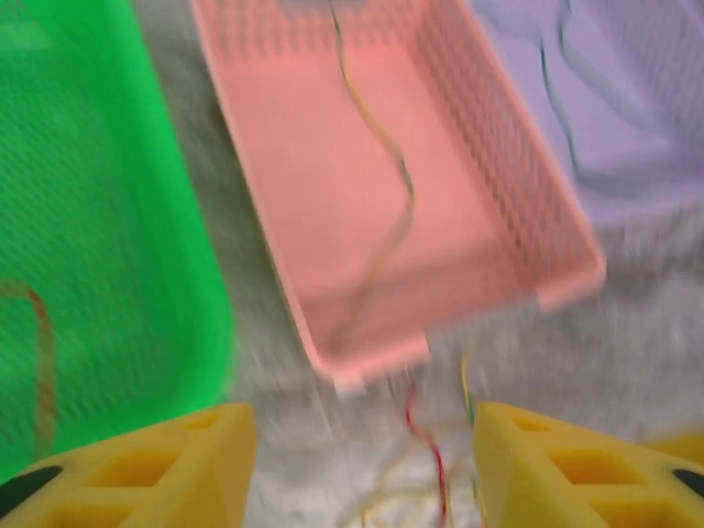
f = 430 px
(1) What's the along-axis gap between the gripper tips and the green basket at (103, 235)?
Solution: About 20.6 centimeters.
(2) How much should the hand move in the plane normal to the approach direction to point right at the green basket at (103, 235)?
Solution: 17.9 centimeters left, 3.8 centimeters down.
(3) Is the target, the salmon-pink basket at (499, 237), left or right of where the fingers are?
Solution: Right.
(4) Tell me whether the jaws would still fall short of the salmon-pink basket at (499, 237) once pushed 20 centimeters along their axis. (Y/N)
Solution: Y.
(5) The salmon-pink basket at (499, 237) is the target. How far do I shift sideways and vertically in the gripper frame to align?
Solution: 11.8 centimeters right, 6.6 centimeters down.
